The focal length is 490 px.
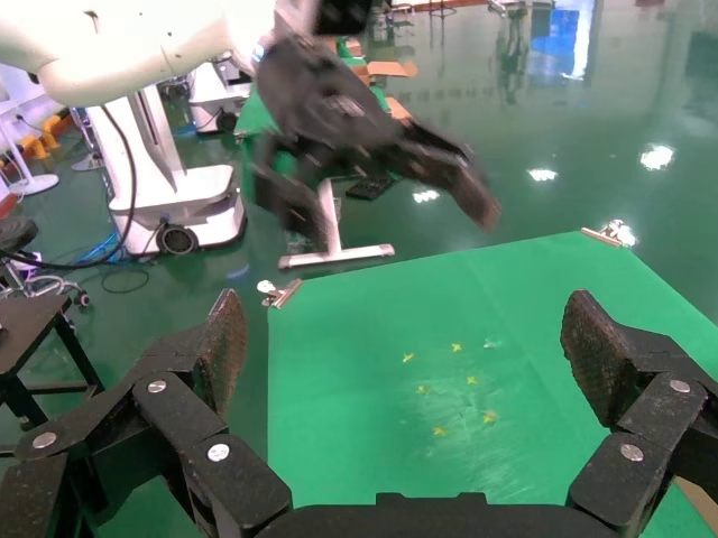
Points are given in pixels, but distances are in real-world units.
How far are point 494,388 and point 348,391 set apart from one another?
0.178 m

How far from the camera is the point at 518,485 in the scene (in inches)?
18.83

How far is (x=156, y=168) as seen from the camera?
231.0 cm

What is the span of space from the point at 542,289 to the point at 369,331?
0.276m

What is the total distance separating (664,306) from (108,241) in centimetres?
257.2

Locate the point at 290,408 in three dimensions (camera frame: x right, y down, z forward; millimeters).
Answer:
(-84, 170, 595)

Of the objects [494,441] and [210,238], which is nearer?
[494,441]

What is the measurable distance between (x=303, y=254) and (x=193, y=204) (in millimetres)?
573

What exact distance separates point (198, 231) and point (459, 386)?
205.7 centimetres

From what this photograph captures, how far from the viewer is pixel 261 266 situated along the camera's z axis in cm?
232.6

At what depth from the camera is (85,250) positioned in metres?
2.540

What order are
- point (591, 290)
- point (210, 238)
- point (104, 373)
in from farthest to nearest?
point (210, 238)
point (104, 373)
point (591, 290)

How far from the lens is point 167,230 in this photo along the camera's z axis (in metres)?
2.333

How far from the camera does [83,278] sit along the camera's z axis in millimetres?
2291

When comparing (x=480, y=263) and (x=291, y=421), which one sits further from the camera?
(x=480, y=263)

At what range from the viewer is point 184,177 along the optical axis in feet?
8.175

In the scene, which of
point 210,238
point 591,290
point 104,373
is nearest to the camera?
point 591,290

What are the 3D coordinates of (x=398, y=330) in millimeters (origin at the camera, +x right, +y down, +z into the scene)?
(56, 86, 691)

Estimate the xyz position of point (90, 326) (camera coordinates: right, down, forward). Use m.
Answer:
(-1.091, 0.235, 1.998)

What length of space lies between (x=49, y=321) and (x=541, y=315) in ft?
3.849

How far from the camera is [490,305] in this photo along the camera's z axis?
720 millimetres

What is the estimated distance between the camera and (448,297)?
2.437ft

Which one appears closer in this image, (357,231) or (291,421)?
(291,421)
